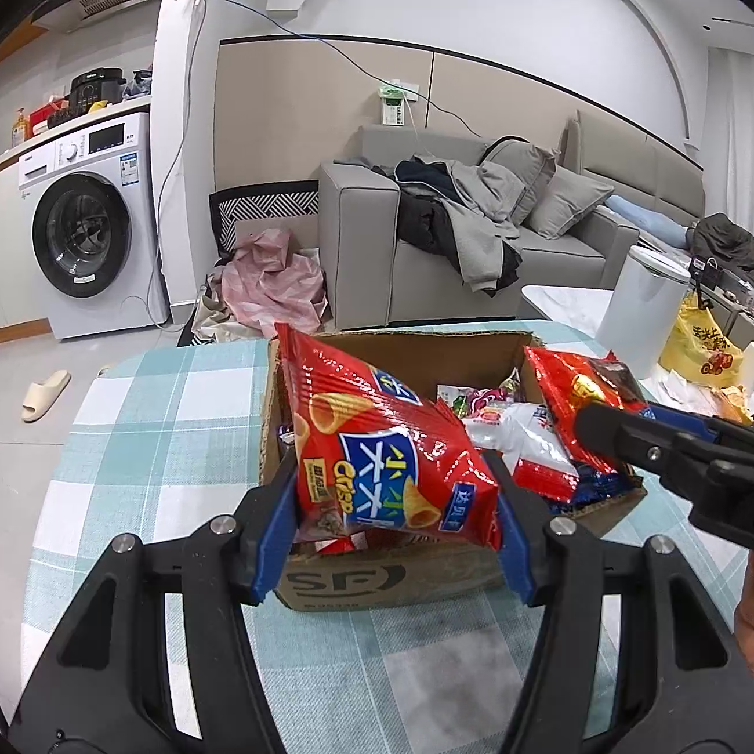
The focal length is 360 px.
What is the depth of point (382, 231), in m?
1.276
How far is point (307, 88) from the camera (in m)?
1.438
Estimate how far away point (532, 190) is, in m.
1.566
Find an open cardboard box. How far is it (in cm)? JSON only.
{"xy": [392, 572], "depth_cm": 17.1}
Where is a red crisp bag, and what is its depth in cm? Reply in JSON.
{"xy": [380, 459], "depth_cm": 9.8}
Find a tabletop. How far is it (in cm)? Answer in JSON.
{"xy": [171, 406], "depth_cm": 38.0}
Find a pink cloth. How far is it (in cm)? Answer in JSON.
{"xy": [276, 285], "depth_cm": 170.4}
